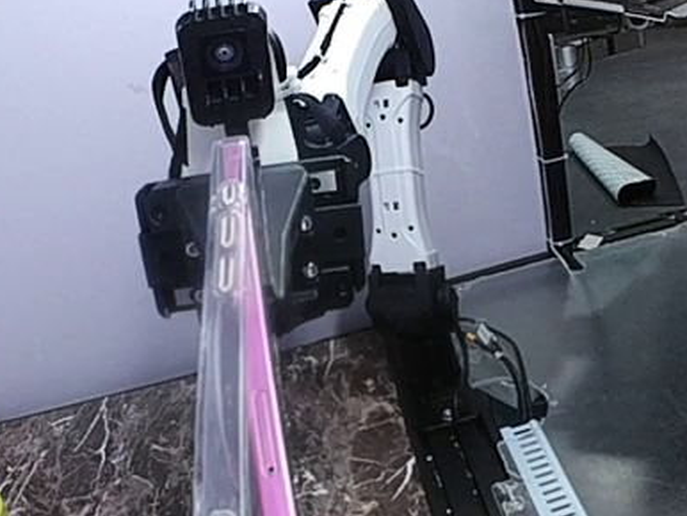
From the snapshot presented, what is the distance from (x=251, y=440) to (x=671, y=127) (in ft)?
13.985

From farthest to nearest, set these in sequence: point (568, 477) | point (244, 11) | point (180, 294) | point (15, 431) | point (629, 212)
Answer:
point (629, 212)
point (15, 431)
point (568, 477)
point (180, 294)
point (244, 11)

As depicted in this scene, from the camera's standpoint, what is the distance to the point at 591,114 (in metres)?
4.003

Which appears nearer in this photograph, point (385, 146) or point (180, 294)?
point (180, 294)

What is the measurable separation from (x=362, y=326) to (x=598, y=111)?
12.581 feet

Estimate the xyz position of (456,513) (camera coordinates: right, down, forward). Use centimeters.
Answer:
(10.0, 22.5, 50.1)

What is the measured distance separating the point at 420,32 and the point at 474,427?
1.303 ft

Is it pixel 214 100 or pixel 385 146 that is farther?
pixel 385 146

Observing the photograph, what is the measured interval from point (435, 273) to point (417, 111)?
164 millimetres

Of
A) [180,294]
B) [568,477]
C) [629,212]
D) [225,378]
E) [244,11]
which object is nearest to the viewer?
[225,378]

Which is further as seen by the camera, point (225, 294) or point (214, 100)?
point (214, 100)

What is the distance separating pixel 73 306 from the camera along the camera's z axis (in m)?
0.856

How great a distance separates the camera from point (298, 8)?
2.359 feet

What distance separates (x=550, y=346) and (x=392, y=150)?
0.299m

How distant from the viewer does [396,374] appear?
0.700 meters

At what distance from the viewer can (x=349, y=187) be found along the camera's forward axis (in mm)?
279

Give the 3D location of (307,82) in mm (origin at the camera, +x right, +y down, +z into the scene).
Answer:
(-29, -139, 472)

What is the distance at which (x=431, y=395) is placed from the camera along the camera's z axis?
0.649 metres

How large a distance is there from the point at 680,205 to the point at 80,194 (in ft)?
8.785

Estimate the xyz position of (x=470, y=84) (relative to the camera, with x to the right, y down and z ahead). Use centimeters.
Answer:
(16.7, -23.1, 77.7)

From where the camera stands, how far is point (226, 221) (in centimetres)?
15.6

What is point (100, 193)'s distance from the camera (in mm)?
791

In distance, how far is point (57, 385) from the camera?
908mm
